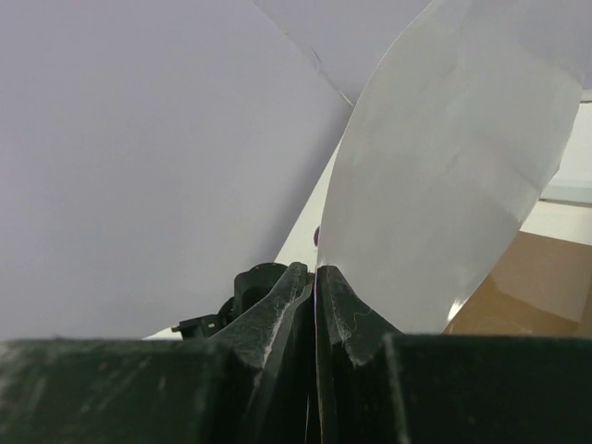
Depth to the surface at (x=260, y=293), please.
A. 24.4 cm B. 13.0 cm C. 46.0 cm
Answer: C
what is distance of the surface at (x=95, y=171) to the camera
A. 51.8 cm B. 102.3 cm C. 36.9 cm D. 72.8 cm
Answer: D
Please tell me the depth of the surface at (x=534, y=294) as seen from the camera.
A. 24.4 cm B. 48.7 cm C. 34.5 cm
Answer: B
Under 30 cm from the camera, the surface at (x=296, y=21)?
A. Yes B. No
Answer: B
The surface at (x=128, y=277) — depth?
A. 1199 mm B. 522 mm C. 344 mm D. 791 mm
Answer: D
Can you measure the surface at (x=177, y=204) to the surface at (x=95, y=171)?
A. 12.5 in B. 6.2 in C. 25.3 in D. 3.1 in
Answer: B
